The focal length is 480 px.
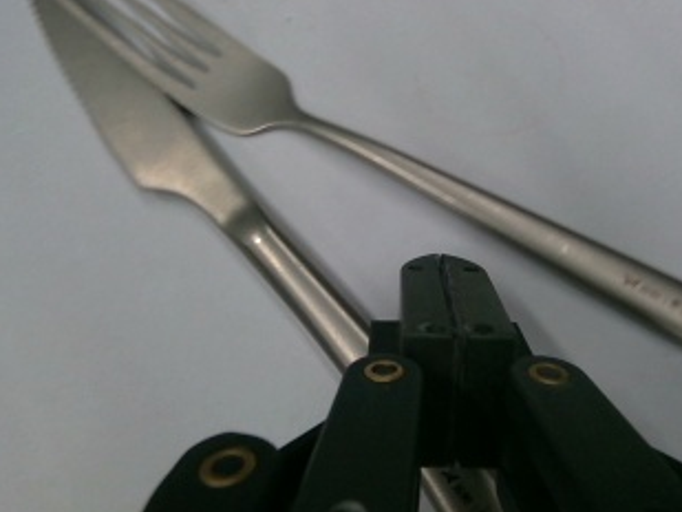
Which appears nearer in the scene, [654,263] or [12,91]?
[654,263]

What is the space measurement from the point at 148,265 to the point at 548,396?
0.103 meters

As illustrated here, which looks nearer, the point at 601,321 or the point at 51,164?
the point at 601,321

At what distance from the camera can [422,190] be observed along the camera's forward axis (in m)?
0.118

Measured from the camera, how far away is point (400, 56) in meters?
0.131

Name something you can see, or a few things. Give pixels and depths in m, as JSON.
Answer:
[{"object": "fork handle", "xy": [541, 241], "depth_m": 0.106}]

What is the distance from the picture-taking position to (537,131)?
0.384ft

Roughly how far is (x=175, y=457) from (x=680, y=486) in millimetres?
102

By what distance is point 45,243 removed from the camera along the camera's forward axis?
0.136m

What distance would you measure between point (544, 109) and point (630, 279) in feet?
0.158

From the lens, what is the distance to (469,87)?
12.4cm

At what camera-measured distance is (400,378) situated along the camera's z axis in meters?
0.067

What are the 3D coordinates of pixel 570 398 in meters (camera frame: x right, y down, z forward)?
(0.031, 0.019, 0.061)

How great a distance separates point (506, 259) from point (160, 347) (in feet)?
0.283

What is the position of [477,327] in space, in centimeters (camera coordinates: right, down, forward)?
(2.2, 1.1, 7.4)

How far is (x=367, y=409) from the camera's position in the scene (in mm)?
61

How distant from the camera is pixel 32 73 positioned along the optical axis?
0.505 ft

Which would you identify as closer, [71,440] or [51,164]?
[71,440]
